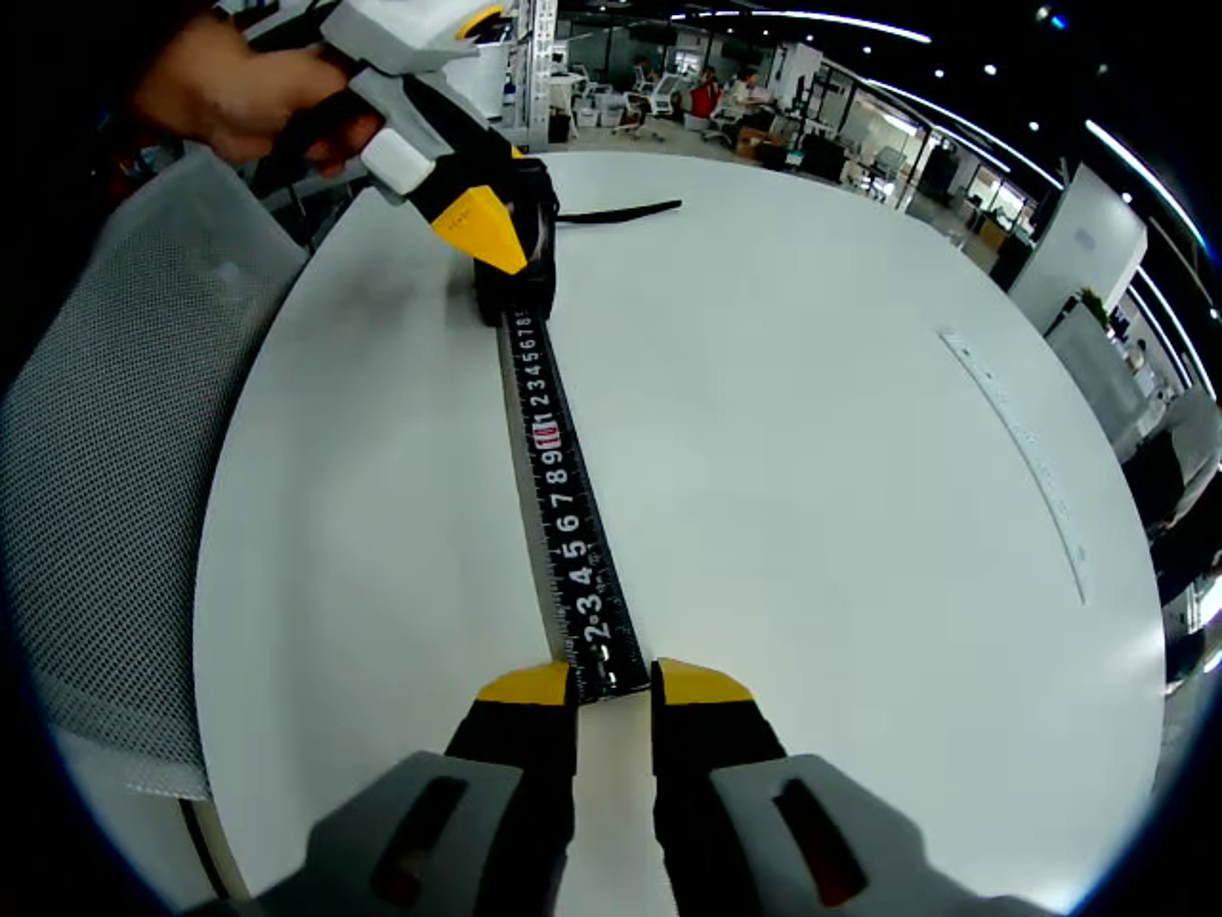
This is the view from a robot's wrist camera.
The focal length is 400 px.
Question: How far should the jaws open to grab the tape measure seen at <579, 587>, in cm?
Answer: Around 2.8 cm, I'd say.

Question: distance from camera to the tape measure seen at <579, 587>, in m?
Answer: 0.126 m, roughly.

